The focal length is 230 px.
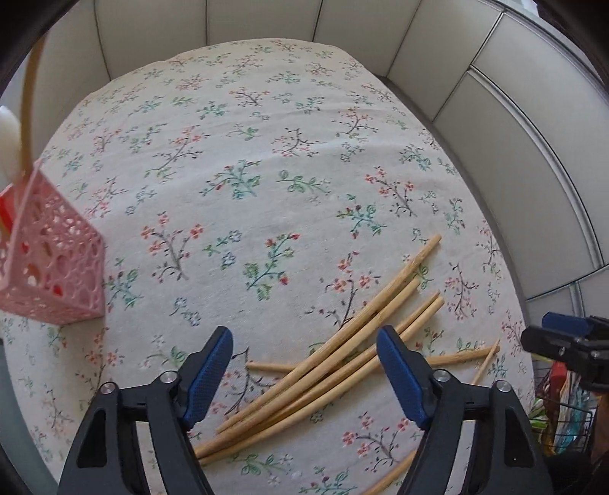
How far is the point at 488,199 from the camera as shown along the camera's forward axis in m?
0.60

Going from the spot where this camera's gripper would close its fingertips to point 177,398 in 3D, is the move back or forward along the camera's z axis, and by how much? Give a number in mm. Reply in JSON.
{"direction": "back", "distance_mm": 69}

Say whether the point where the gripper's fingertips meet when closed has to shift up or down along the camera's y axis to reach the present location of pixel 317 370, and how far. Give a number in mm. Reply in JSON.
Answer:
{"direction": "down", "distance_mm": 31}

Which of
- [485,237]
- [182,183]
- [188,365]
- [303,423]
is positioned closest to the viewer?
[188,365]

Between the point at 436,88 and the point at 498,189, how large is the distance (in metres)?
0.46

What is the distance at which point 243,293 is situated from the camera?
0.513ft

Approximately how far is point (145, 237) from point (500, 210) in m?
0.88

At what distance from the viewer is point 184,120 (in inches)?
8.21

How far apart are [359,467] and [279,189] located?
0.23 meters

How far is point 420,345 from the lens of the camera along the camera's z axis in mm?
165

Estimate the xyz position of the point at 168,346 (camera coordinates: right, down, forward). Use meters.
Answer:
(-0.094, 0.054, 0.135)

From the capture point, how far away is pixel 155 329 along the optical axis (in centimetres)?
13.6

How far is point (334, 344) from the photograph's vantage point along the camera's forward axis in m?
0.15

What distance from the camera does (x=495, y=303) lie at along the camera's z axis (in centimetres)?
19.0

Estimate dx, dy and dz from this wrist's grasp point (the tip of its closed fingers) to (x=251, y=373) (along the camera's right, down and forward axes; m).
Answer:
(-0.035, 0.034, 0.010)

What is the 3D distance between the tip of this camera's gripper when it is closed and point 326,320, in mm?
33

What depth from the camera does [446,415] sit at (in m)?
0.05

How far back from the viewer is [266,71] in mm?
262

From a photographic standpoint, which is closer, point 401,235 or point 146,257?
point 146,257

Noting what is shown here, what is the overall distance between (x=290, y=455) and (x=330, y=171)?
23.4 centimetres

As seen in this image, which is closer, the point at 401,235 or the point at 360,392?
the point at 360,392

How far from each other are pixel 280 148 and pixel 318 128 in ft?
0.19

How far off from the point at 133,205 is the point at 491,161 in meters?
0.89

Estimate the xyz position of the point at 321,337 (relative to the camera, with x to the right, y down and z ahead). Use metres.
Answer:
(0.010, 0.048, 0.155)

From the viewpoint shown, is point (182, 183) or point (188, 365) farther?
point (182, 183)

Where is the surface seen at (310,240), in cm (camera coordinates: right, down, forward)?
(0.3, -2.1, 17.7)

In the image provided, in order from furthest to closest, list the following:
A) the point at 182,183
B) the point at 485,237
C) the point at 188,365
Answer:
the point at 485,237
the point at 182,183
the point at 188,365
